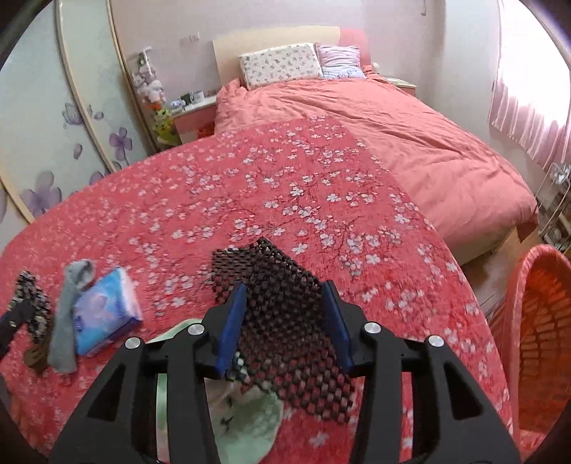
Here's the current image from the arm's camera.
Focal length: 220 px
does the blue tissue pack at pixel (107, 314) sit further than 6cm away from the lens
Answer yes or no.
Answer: Yes
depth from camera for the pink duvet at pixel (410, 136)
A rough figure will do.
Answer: 77cm
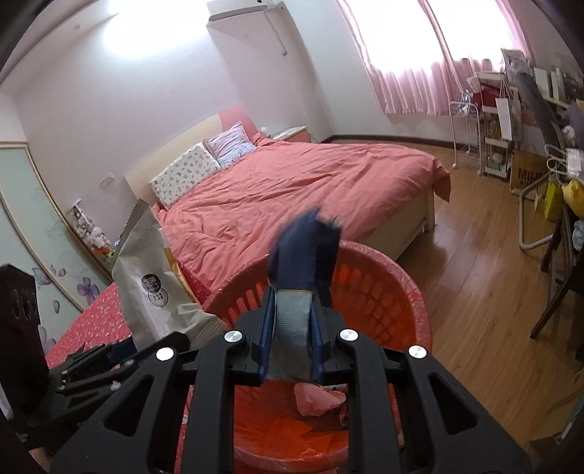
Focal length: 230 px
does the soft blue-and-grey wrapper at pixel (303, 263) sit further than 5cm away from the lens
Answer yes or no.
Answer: Yes
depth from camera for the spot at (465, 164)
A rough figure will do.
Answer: 137cm
